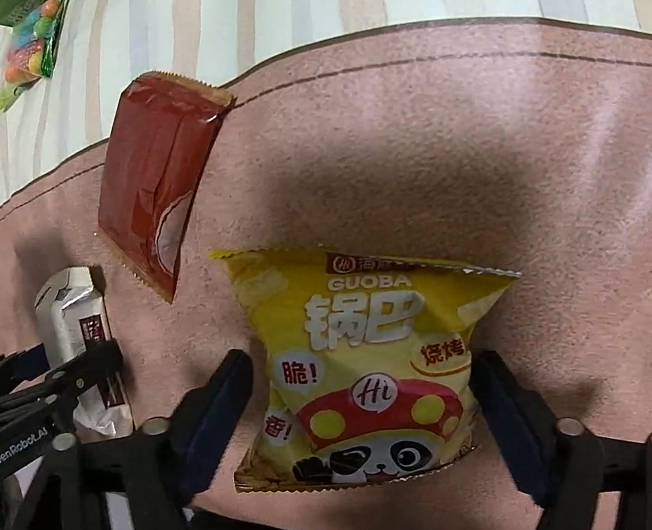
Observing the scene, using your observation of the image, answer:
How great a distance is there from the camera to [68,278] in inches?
6.43

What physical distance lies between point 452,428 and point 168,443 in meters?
0.080

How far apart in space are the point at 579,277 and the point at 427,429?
0.066 meters

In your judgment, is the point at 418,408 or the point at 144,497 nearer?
the point at 144,497

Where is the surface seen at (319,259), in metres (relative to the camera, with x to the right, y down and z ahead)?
(-0.002, -0.002, 0.101)

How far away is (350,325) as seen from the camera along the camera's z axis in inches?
3.72

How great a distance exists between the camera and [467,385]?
0.094 metres

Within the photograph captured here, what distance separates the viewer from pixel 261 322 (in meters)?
0.100

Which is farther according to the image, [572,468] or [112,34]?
[112,34]

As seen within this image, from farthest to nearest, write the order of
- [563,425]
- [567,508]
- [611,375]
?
[611,375] → [563,425] → [567,508]

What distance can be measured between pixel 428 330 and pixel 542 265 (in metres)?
0.041

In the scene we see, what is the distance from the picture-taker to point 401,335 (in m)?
0.093

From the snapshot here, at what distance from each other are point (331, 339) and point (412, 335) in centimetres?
2.2

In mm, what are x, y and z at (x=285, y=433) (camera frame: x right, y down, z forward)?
(-14, 53, 102)

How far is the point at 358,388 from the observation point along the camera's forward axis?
9.3cm

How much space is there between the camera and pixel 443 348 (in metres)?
0.092

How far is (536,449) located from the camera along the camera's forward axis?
0.197ft

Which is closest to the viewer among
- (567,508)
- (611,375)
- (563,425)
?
(567,508)

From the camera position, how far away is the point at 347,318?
0.311 ft

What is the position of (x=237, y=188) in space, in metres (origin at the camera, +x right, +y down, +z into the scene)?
(-0.030, -0.026, 0.115)

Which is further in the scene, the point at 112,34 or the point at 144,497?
the point at 112,34
